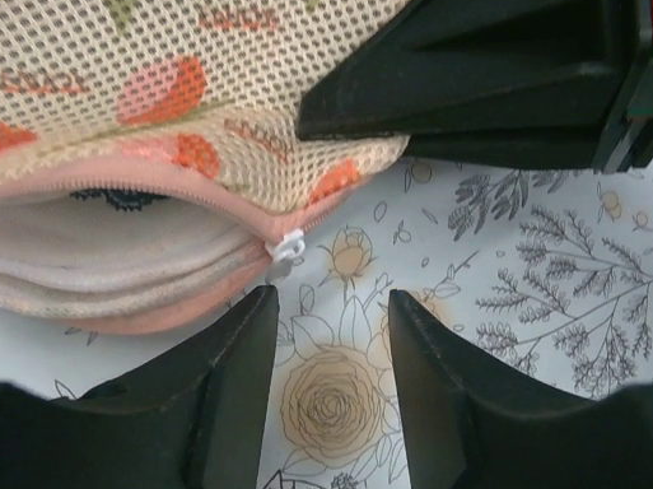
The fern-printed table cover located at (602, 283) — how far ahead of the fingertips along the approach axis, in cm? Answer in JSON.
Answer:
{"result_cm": 4.9}
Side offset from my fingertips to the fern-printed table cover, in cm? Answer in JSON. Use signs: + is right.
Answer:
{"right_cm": 12.3}
